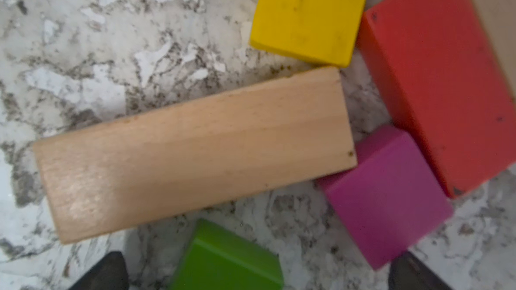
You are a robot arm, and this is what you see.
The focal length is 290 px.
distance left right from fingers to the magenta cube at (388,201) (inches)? Estimate: 1.6 inches right.
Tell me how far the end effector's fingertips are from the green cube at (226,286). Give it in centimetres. Something like 1.1 centimetres.
